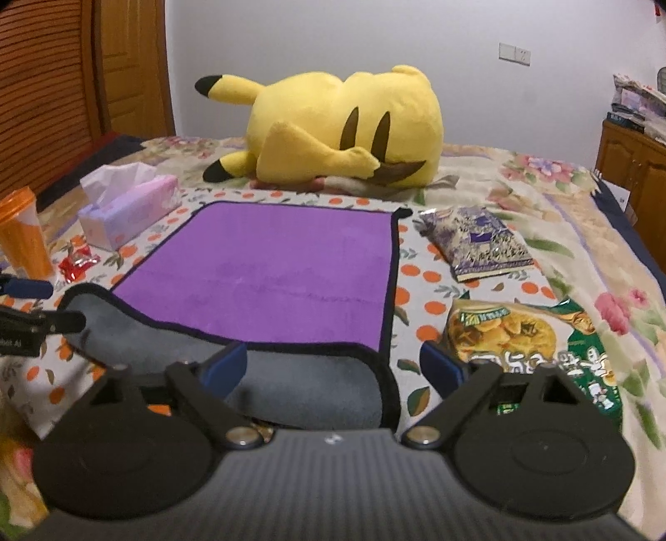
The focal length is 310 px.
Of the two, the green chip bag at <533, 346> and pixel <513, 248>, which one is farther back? pixel <513, 248>
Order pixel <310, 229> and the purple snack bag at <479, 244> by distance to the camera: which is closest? It's the purple snack bag at <479, 244>.
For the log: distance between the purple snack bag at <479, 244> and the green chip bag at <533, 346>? Estimated: 0.165 m.
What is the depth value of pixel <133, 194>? Around 0.377 m.
